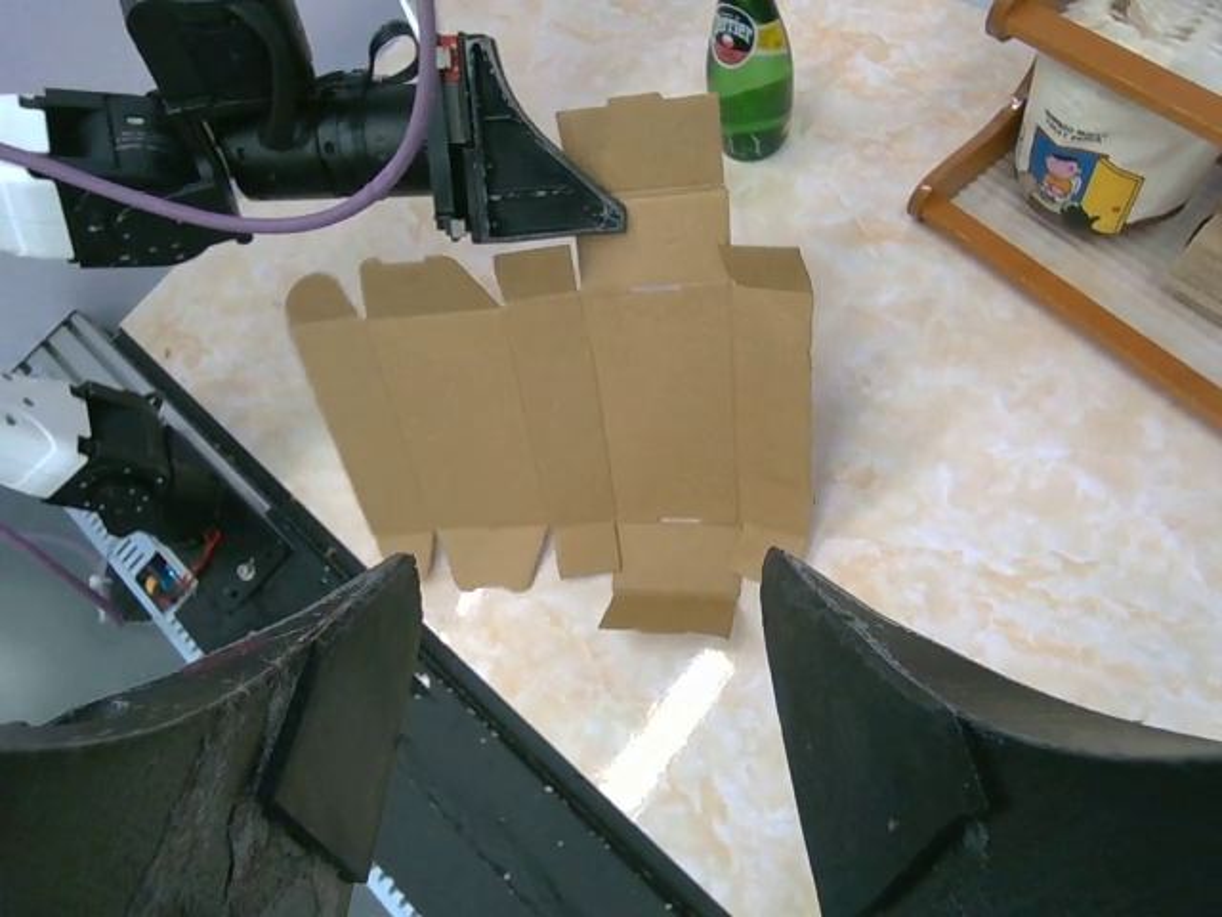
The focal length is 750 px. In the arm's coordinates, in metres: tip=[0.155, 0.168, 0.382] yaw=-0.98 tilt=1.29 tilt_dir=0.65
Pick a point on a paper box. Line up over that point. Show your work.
Paper box: at (621, 409)
Going straight down, the gripper lands at: (723, 722)
Gap right in the image: about -0.048 m
Gap up in the image: about 0.189 m
Image right, in the arm's axes = (cos(yaw), sin(yaw)) = (cos(-0.98), sin(-0.98)) = (0.557, -0.830)
Image up, in the arm's axes = (-sin(yaw), cos(yaw)) = (0.830, 0.557)
Move = gap right * image right + gap up * image up = -0.048 * (0.557, -0.830) + 0.189 * (0.830, 0.557) = (0.130, 0.145) m
New position = tip + move = (0.155, 0.168) + (0.130, 0.145) = (0.285, 0.313) m
Length of the move = sqrt(0.130^2 + 0.145^2) = 0.195 m
Lined up to begin with (within 0.02 m)? 0.195 >= 0.02, so no
